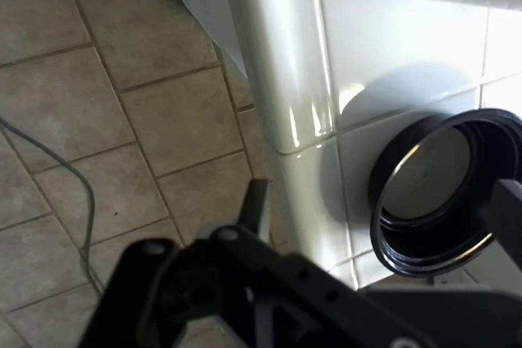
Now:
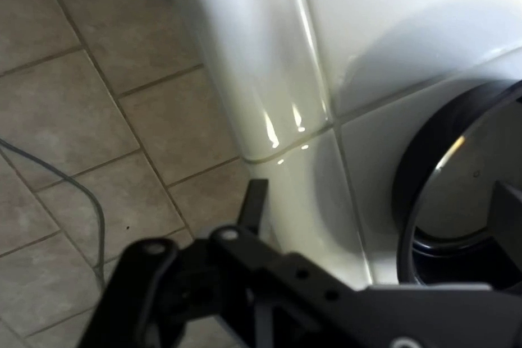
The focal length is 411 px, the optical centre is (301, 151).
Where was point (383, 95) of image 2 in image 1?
[368, 118]
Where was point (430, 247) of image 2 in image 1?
[391, 223]
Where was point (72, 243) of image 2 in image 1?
[62, 225]
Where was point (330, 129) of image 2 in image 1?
[333, 137]
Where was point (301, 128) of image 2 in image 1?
[318, 133]
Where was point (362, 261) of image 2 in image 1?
[345, 230]
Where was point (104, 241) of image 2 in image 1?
[92, 224]
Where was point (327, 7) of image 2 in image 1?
[340, 63]
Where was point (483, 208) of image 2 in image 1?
[429, 199]
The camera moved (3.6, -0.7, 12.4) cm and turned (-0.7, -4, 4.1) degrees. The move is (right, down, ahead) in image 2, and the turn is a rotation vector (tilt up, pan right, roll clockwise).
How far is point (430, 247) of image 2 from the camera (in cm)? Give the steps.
In image 1: (391, 223)
Lens distortion: small
Without the rotation = (391, 223) rotated by (0.7, 4, -4.1) degrees = (426, 211)
Shift in y = 211 - 247 = -36 px
Pixels from centre = 211 - 151 = 60 px
Depth = (focal length · move down - pixels from centre · move ahead) / shift = (411 · (-0.7) - 60 · 12.4) / (-36) = (-287.7 - 744) / (-36) = -1031.7 / (-36) = 28.7 cm
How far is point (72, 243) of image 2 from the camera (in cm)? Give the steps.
In image 1: (62, 225)
Lens distortion: small
Without the rotation = (62, 225) rotated by (0.7, 4, -4.1) degrees = (105, 232)
Shift in x = 105 - 72 = 33 px
Pixels from centre = 105 - 301 = -196 px
Depth = (focal length · move right - pixels from centre · move ahead) / shift = (411 · 3.6 - (-196) · 12.4) / 33 = (1479.6 - (-2430.4)) / 33 = 3910 / 33 = 118.5 cm
